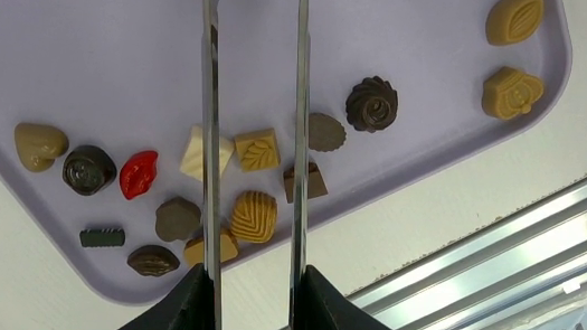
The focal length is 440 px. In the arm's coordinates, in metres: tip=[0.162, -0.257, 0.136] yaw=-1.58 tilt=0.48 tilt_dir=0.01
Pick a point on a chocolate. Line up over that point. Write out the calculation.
Chocolate: at (370, 104)
Going straight down, the gripper lands at: (257, 176)
Offset right in the picture ~ 0.059 m
Offset up in the picture ~ 0.044 m
Picture right, in the arm's axes = (cos(yaw), sin(yaw)) = (cos(-1.58), sin(-1.58)) = (-0.009, -1.000)
Picture up, in the arm's axes = (-sin(yaw), cos(yaw)) = (1.000, -0.009)
Move = offset right * picture right + offset up * picture up = 0.059 * (-0.009, -1.000) + 0.044 * (1.000, -0.009) = (0.043, -0.059) m
Goal = tip + move = (0.162, -0.257) + (0.043, -0.059) = (0.205, -0.316) m
Length of the move = sqrt(0.043**2 + (-0.059)**2) = 0.073 m
Lined up before the move (within 0.02 m)? 0.073 >= 0.02, so no
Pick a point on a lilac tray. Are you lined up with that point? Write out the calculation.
Lilac tray: at (79, 43)
Going straight down, the gripper lands at: (257, 176)
Offset right in the picture ~ -0.095 m
Offset up in the picture ~ 0.072 m
Picture right, in the arm's axes = (cos(yaw), sin(yaw)) = (cos(-1.58), sin(-1.58)) = (-0.009, -1.000)
Picture up, in the arm's axes = (-sin(yaw), cos(yaw)) = (1.000, -0.009)
Move = offset right * picture right + offset up * picture up = -0.095 * (-0.009, -1.000) + 0.072 * (1.000, -0.009) = (0.073, 0.094) m
Goal = tip + move = (0.162, -0.257) + (0.073, 0.094) = (0.235, -0.163) m
Length of the move = sqrt(0.073**2 + 0.094**2) = 0.119 m
Lined up (within 0.02 m)? 0.119 >= 0.02, so no
